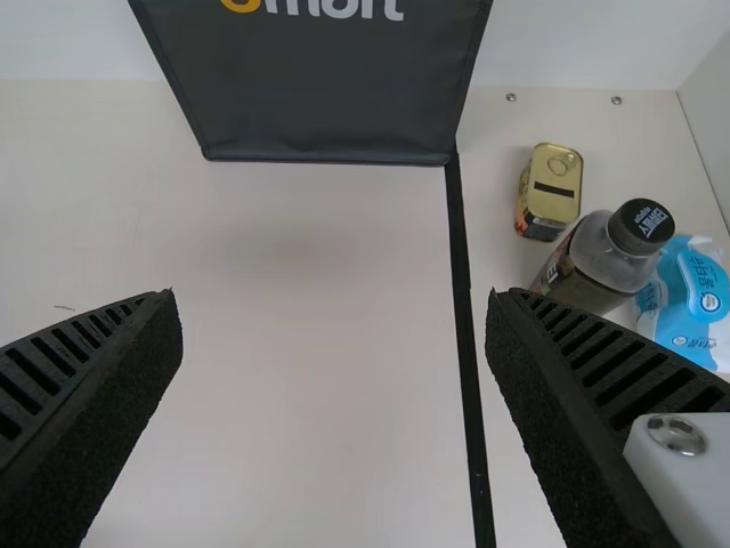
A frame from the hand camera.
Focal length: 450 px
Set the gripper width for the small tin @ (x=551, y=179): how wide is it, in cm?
6.1 centimeters
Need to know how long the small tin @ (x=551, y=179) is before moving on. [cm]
10.6 centimeters
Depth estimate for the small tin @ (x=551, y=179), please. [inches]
18.7 inches
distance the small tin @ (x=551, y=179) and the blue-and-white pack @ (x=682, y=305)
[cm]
17.3 centimeters
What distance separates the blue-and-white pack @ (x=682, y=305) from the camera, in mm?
406 millimeters
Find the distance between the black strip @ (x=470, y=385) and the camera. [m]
0.431 meters
